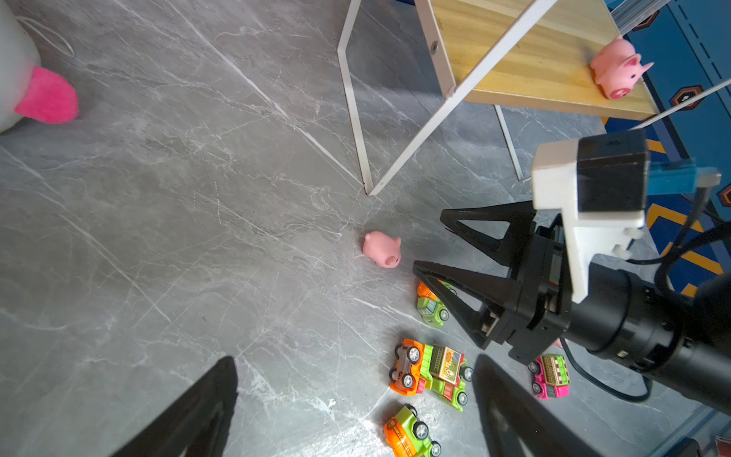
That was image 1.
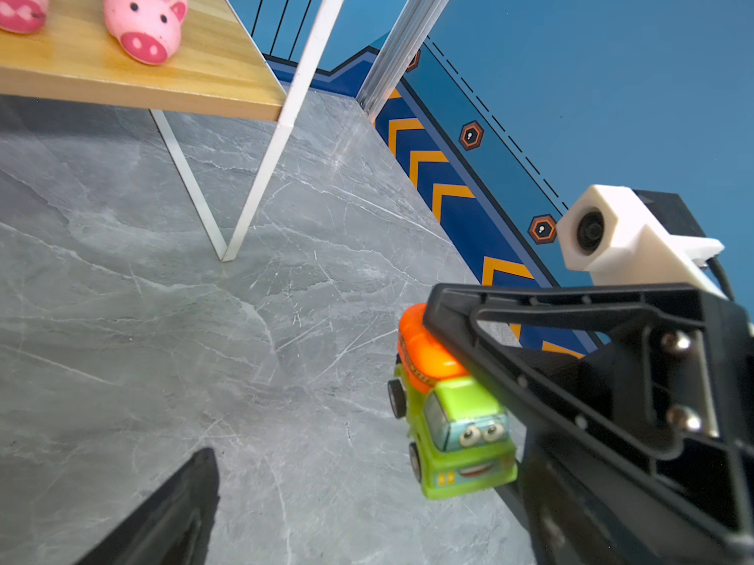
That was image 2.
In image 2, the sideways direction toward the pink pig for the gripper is left.
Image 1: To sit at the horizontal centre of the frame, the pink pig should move left.
